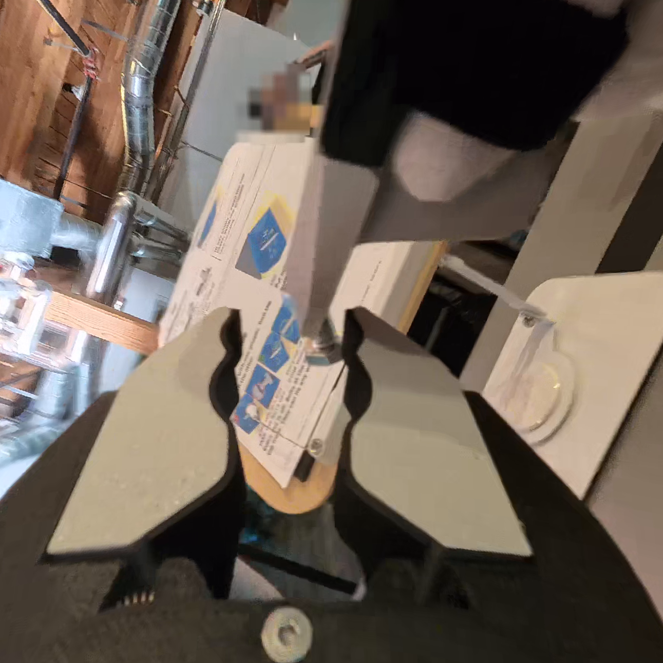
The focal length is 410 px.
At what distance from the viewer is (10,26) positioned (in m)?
2.287

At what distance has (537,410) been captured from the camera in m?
0.361

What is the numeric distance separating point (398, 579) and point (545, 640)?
0.060 ft

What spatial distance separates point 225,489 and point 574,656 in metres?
0.052

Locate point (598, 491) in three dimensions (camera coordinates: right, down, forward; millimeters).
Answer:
(175, 109, 294)

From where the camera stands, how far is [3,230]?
5.703ft

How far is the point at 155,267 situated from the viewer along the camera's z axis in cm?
405.2

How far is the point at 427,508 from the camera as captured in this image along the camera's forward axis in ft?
0.223

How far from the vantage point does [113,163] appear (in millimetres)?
3565

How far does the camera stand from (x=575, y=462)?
0.315 metres

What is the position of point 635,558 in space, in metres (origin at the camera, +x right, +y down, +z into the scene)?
(0.172, 0.133, 0.254)

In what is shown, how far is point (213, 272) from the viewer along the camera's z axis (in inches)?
17.38

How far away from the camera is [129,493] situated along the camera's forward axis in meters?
0.065

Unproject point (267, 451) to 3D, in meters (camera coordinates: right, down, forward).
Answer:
(-0.059, 0.106, 0.351)

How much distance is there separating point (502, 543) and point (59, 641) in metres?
0.061
